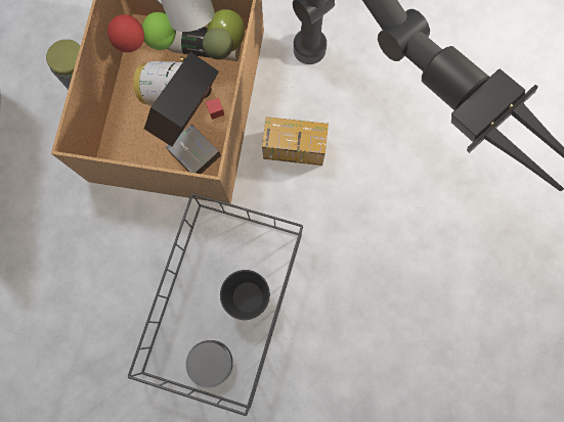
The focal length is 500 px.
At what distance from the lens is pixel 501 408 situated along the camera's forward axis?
3.050 ft

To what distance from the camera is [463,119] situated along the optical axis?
728 mm

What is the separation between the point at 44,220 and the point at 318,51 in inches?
26.16

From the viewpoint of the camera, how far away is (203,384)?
90.9 centimetres

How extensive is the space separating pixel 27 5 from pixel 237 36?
527 mm

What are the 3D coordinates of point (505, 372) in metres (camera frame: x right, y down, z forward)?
(0.420, 0.305, 0.945)

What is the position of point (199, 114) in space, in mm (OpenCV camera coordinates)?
(-175, -203, 1069)

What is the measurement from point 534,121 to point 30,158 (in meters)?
0.944

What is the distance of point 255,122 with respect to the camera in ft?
3.501

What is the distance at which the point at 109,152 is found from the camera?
1050mm

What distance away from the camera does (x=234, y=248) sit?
1004 millimetres

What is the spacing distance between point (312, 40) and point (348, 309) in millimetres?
544

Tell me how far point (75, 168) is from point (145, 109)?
211mm

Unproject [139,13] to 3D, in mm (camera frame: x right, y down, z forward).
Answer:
(-315, -436, 1122)

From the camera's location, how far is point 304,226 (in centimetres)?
101.3

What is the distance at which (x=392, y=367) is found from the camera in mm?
948

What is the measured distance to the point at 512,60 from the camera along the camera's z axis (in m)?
1.096
